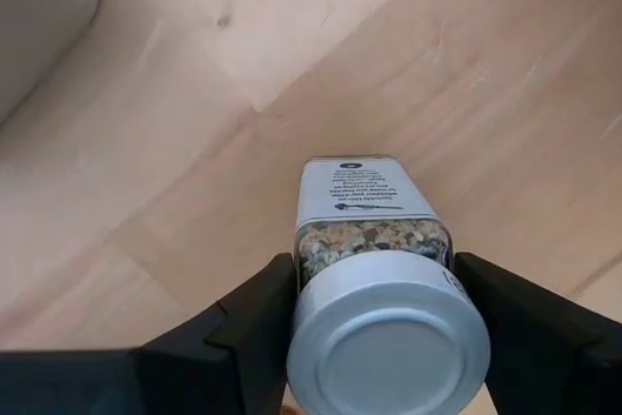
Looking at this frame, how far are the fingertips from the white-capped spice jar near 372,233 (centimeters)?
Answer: ~2 centimeters
